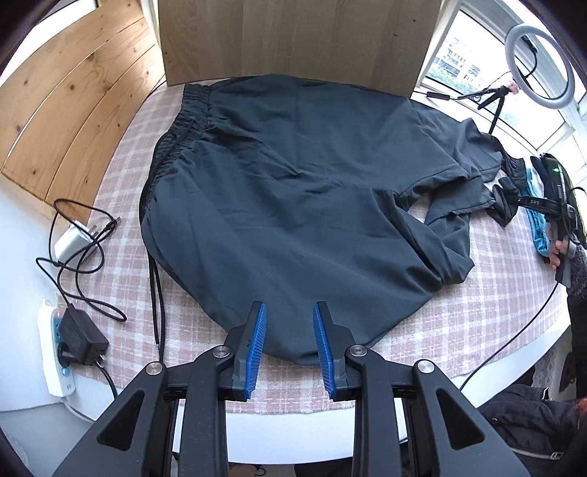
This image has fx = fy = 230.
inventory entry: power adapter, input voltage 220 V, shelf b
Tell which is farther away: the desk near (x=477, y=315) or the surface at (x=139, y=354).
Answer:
That's the desk near (x=477, y=315).
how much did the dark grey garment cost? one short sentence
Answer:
i can't tell its price from a photo.
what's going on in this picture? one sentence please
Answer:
a gripper with blue-tipped fingers is reaching over a checkered cloth where a dark grey piece of clothing is spread out, with some cables on the left and someone's hand on the right.
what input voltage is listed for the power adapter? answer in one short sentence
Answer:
the listed input voltage is 220 V.
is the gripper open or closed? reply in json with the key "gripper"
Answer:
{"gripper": "open"}
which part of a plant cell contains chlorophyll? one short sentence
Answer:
chlorophyll is found in the chloroplasts.
